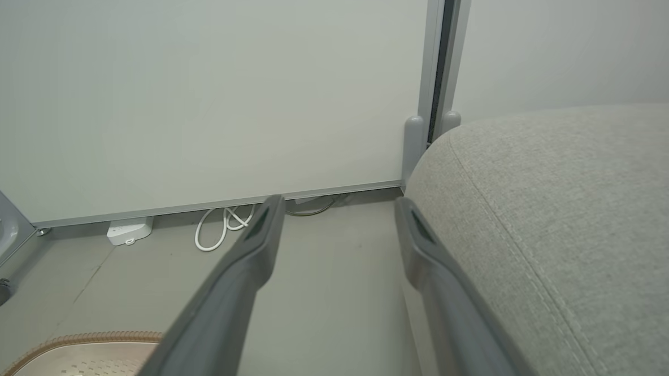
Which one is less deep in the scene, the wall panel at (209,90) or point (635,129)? point (635,129)
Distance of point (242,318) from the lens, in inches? 2.8
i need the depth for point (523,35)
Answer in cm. 48.4
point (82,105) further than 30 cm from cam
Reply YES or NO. YES
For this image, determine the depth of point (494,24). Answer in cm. 47.2
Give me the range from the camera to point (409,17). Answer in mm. 458
